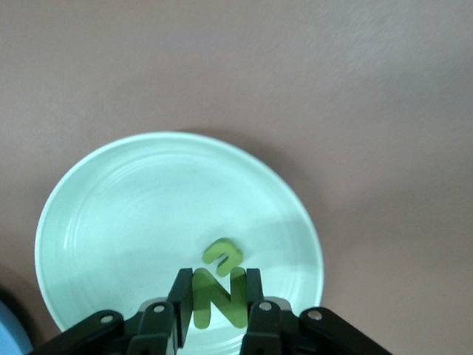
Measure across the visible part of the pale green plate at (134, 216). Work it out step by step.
Physical span ≈ 18.3 cm
Edges: (36, 236), (309, 217)
Span in pixels = √((309 - 36)² + (236 - 217)²) = 274 px
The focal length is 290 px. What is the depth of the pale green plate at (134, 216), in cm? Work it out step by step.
Distance = focal length · physical span / span in pixels = 290 · 18.3 / 274 = 19.4 cm
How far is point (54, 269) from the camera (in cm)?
20.5
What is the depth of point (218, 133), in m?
0.20
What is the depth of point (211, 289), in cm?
14.4
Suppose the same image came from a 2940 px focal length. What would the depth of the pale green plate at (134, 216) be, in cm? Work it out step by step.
Distance = focal length · physical span / span in pixels = 2940 · 18.3 / 274 = 196.4 cm
